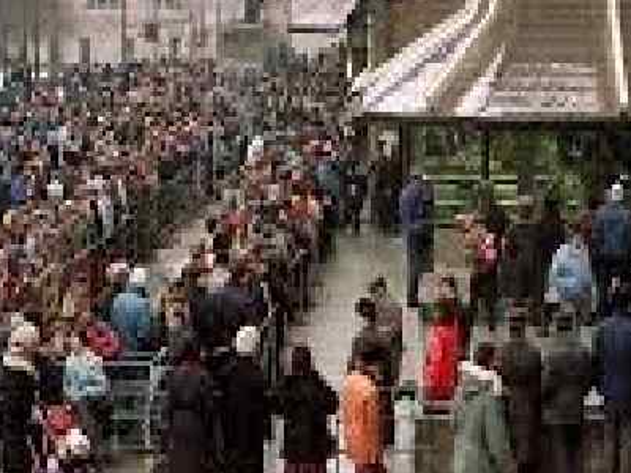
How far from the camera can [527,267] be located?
24.6 metres

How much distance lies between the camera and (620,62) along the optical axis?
89.4 ft

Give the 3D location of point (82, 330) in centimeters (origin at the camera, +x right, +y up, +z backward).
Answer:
(-191, -77, -2069)

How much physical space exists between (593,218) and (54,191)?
10.1 metres

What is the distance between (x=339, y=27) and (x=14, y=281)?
3595cm

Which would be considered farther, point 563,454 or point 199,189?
point 199,189

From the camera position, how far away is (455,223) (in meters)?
31.0

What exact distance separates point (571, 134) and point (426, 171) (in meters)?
4.81

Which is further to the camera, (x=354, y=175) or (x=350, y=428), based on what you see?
(x=354, y=175)

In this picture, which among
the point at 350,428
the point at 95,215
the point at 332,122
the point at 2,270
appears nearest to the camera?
the point at 350,428

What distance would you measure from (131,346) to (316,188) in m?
13.0

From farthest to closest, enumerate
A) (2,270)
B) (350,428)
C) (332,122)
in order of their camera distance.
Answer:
(332,122) > (2,270) > (350,428)

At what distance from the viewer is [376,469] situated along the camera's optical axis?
17986 millimetres

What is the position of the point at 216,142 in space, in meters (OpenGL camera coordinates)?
(-1.84, 1.75, -46.88)

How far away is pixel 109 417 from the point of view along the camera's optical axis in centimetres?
2066

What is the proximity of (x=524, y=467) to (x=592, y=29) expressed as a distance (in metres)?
10.0

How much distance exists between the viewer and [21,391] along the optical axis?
17935 mm

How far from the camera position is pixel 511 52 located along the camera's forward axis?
2748cm

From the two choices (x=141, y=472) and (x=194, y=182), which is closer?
(x=141, y=472)

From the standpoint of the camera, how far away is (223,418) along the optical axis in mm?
18592

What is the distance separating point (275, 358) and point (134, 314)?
2.65 meters

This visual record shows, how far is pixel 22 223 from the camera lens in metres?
28.1

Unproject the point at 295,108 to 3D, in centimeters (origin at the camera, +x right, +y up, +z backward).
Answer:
(-46, 297, -5801)
